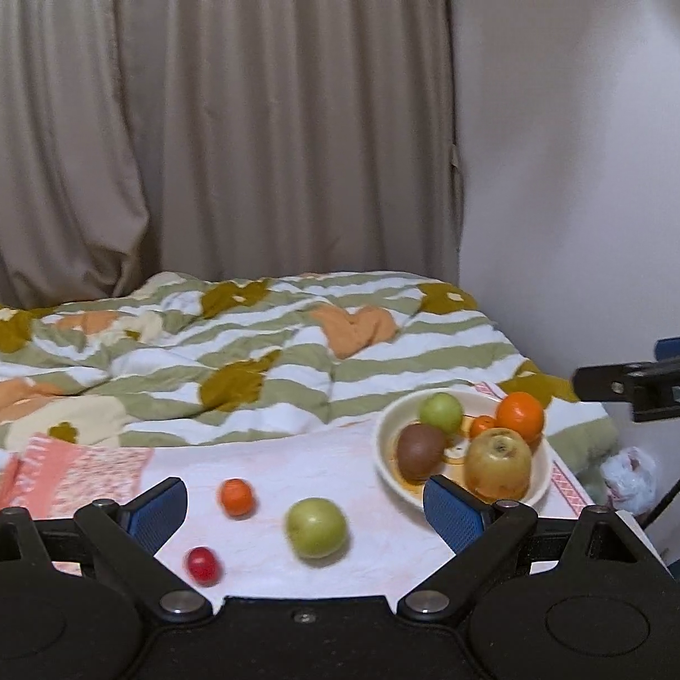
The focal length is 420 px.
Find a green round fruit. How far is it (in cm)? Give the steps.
Position in the image: (442, 410)
Endpoints: (422, 402), (462, 420)
Span in the image = √((462 − 422)² + (420 − 402)²) = 44 px
True span ≈ 4.9 cm
Depth = focal length × true span / span in the image = 420 × 4.9 / 44 = 46.8 cm
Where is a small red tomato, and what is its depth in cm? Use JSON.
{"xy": [201, 561], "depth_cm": 33.0}
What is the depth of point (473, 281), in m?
1.374
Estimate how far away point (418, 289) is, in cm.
124.2
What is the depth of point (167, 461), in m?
0.474
